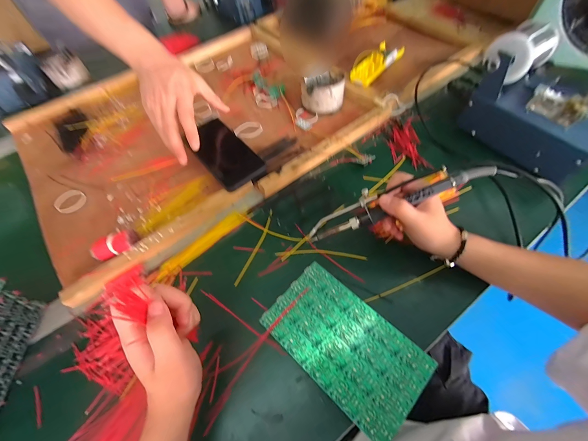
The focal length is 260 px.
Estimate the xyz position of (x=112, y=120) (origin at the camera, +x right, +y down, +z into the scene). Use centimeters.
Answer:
(-38.3, -21.2, 55.0)

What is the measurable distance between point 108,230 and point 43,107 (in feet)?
1.350

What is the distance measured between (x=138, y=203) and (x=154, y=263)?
0.121 metres

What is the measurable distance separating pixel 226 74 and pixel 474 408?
793mm

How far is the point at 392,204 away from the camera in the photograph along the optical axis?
288 mm

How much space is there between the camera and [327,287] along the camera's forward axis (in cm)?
33.1

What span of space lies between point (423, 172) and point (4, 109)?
90.6cm

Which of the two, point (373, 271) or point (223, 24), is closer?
point (373, 271)

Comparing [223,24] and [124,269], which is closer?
[124,269]

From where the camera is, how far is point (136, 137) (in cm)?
51.9

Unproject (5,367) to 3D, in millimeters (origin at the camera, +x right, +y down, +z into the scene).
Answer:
(-333, 169, 301)

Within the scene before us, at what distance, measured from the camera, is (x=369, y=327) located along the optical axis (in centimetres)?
30.5

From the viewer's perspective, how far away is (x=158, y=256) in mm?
380

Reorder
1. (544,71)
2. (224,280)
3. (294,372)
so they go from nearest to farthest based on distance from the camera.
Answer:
(294,372), (224,280), (544,71)

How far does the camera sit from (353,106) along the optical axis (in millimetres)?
526

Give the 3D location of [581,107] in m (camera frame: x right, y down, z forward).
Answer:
(0.400, -0.158, 0.363)

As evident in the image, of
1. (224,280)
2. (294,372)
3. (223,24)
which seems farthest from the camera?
(223,24)

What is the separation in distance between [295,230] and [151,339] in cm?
23.5

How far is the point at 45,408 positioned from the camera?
29.8 centimetres

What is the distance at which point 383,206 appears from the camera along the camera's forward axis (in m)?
0.293

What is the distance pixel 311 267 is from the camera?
0.345 meters

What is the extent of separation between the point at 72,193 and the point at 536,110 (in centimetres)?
75.3

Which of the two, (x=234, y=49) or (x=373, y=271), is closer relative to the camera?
(x=373, y=271)
